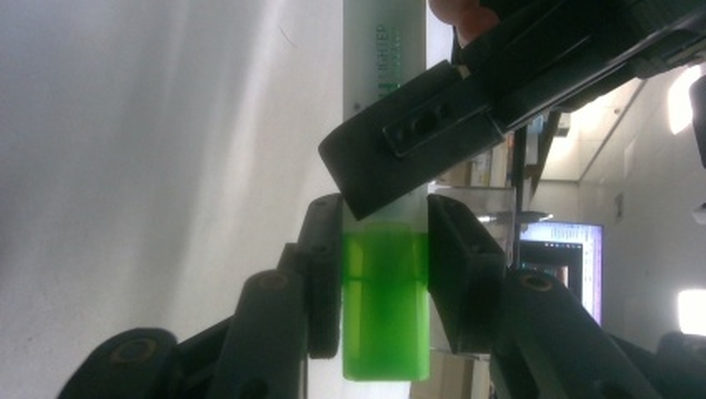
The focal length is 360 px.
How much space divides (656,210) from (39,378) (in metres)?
3.956

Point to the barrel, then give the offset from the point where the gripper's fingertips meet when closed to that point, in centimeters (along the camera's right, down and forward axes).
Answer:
[380,57], offset (-0.2, -4.3, -2.4)

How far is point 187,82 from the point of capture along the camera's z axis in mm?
112

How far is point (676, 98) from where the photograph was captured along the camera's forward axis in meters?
2.893

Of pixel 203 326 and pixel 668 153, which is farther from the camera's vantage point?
pixel 668 153

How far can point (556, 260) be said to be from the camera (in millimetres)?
1632

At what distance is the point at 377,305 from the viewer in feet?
0.273

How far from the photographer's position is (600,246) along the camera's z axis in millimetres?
3584

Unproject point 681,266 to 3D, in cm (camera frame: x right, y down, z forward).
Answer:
(251.0, 50.1, 272.6)

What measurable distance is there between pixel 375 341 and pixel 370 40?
0.237 feet

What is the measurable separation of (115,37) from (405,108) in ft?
0.251

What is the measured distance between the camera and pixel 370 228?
0.082 metres

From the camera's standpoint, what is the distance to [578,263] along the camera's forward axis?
1.611m

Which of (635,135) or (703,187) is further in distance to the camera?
(635,135)

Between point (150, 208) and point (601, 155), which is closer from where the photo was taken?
point (150, 208)

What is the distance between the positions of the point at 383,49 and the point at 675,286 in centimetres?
372.9

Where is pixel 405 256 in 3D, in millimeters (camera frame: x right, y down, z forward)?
(12, 13, 83)

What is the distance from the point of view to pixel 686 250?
268.8cm
